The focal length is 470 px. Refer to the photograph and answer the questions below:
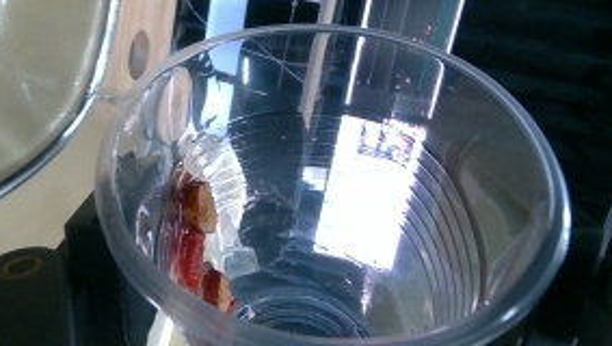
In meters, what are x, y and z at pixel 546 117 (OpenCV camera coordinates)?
(1.157, -0.271, 2.386)

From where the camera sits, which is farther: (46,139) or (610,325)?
(46,139)

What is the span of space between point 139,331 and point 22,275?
2.3cm

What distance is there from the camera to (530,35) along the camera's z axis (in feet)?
7.440

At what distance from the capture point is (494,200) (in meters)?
0.097

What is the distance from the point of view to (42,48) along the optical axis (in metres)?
0.120

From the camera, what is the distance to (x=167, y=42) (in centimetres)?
52.2

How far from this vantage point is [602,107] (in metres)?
2.372

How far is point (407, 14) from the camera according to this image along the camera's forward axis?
1.979m

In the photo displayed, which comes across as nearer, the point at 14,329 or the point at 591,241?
the point at 14,329

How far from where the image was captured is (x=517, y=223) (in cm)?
9.1

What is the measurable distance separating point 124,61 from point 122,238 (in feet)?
1.313

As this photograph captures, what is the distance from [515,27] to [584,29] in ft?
1.030

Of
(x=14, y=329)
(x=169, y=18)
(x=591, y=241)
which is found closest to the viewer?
(x=14, y=329)

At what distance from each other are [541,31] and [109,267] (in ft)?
8.381

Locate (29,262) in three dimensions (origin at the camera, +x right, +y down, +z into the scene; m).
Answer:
(-0.040, 0.013, 0.065)

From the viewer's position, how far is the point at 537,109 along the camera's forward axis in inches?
93.29
